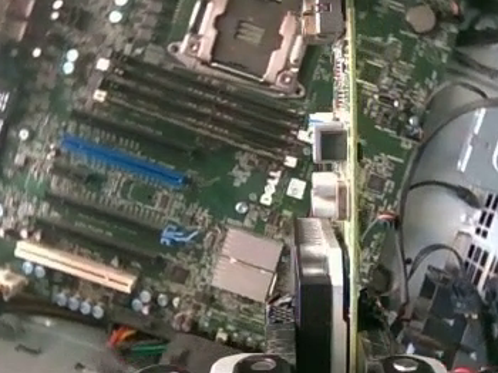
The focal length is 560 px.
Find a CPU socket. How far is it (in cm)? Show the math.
Position in the image: (239, 40)
Edges: (192, 14), (305, 49)
Apparent size = √((305 - 192)² + (49 - 14)²) = 118 px
Real size ≈ 8.4 cm
Distance = focal length · real size / apparent size = 560 · 8.4 / 118 = 39.9 cm
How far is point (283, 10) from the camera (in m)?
0.402
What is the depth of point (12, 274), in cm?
40.1
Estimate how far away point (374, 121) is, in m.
0.408
